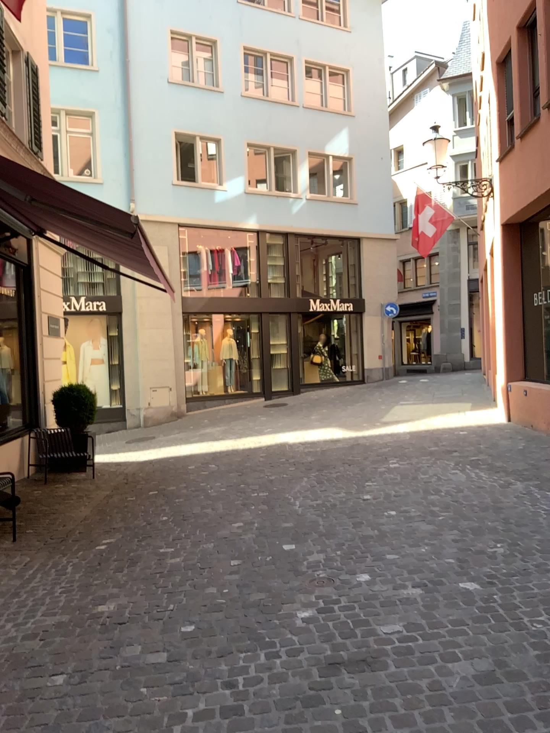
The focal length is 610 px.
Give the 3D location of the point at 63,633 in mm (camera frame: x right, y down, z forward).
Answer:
(-1119, 1410, 3217)

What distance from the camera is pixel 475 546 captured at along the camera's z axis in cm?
394

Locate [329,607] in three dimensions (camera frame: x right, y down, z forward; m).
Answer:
(0.28, 1.27, 3.20)

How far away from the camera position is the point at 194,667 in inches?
106

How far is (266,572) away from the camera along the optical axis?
12.6 ft

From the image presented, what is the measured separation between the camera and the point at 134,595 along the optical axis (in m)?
3.66

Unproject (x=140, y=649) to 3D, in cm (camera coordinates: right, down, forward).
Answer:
(-65, 136, 292)

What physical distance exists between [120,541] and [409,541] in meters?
2.26

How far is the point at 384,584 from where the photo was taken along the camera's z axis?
345cm

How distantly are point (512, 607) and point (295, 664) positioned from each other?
1.17 meters

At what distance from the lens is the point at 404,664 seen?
2.56m

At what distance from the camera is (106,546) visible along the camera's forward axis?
4.73 meters

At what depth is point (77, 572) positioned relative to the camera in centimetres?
419

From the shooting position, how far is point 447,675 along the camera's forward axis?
96.3 inches
